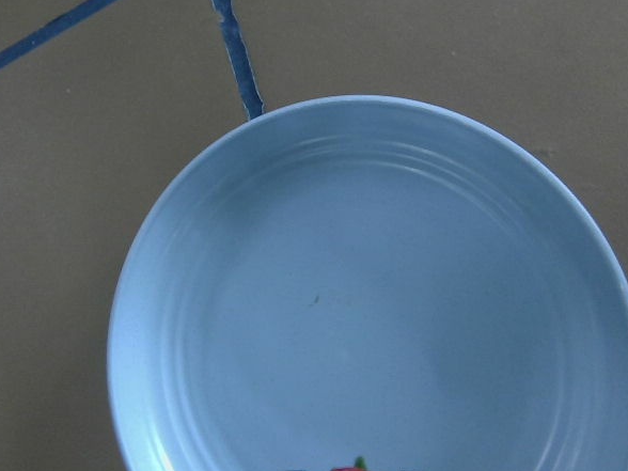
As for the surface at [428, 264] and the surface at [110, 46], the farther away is the surface at [110, 46].
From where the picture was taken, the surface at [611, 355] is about 16 cm away.
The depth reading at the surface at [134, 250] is 22 cm.
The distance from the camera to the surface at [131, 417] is 21 cm.
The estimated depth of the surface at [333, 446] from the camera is 20 cm.
